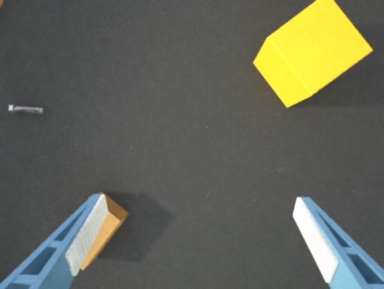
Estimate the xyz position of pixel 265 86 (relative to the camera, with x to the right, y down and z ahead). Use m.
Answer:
(0.064, -0.051, 0.204)

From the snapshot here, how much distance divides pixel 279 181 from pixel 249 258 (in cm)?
7.2

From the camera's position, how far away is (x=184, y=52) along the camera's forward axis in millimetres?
209

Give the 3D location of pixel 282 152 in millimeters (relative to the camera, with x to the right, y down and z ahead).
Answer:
(79, 8, 203)

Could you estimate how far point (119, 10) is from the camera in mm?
213

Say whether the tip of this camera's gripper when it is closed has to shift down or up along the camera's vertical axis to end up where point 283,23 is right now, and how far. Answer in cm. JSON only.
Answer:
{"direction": "up", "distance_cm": 13.4}

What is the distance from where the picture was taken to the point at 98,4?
21.4 cm

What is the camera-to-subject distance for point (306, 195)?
7.92 inches

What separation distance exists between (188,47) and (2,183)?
215 millimetres

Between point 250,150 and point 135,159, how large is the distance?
104 millimetres

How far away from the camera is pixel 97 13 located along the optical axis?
21.4 cm

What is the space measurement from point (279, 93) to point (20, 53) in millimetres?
241

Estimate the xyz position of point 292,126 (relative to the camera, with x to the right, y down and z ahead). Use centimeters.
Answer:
(8.7, -1.6, 20.2)

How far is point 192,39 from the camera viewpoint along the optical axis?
8.21 inches

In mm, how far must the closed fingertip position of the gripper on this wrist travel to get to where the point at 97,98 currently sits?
154

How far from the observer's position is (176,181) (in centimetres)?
20.8

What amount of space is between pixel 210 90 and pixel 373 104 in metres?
0.140

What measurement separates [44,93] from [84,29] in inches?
2.75

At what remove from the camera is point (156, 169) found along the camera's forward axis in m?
0.210

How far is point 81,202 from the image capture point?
0.702 ft

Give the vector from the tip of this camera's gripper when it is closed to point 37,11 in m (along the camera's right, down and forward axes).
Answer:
(-0.148, -0.153, 0.108)
